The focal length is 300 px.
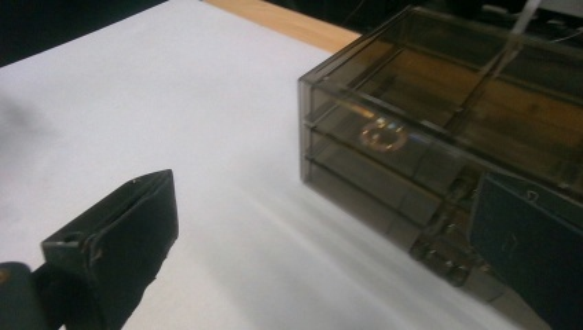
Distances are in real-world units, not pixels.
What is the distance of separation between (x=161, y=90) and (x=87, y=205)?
16.0 centimetres

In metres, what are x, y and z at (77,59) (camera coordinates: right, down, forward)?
(-0.294, -0.145, 0.409)

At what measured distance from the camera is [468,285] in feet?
0.61

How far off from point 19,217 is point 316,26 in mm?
419

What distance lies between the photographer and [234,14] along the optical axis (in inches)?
18.69

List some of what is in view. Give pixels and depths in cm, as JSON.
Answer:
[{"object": "drawer knob", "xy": [446, 264], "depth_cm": 18.8}]

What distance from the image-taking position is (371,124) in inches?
6.45

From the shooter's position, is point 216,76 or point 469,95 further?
point 216,76

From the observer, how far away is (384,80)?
0.25 m

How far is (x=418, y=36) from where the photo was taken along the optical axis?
0.777ft

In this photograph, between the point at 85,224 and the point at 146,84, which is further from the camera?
the point at 146,84

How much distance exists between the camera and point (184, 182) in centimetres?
26.3

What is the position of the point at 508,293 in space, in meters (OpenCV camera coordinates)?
(0.122, 0.073, 0.167)

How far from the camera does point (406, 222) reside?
19.2 cm

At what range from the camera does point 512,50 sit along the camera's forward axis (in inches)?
8.02

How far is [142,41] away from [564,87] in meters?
0.48

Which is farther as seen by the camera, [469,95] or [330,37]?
[330,37]

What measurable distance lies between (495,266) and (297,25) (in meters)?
0.44
